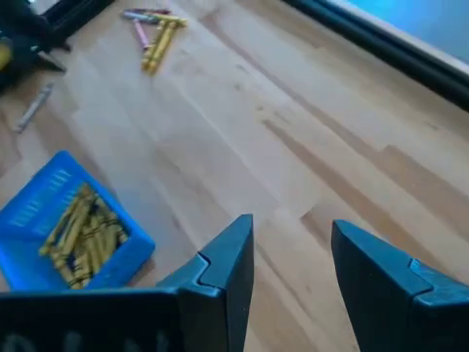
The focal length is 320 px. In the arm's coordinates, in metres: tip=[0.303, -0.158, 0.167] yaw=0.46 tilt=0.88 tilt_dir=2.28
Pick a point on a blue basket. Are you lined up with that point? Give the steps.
Blue basket: at (18, 230)
Going straight down, the gripper lands at: (346, 294)
Offset right in the picture ≈ -0.332 m
Offset up in the picture ≈ 0.069 m
Picture right, in the arm's axes = (cos(yaw), sin(yaw)) = (cos(0.46), sin(0.46)) = (0.896, 0.444)
Picture up, in the arm's axes = (-sin(yaw), cos(yaw)) = (-0.444, 0.896)
Move = offset right × picture right + offset up × picture up = -0.332 × (0.896, 0.444) + 0.069 × (-0.444, 0.896) = (-0.328, -0.086) m
Goal = tip + move = (0.303, -0.158) + (-0.328, -0.086) = (-0.025, -0.244) m
Length of the move = √((-0.328)² + (-0.086)²) = 0.339 m
Lined up (within 0.02 m)? 0.339 ≥ 0.02, so no
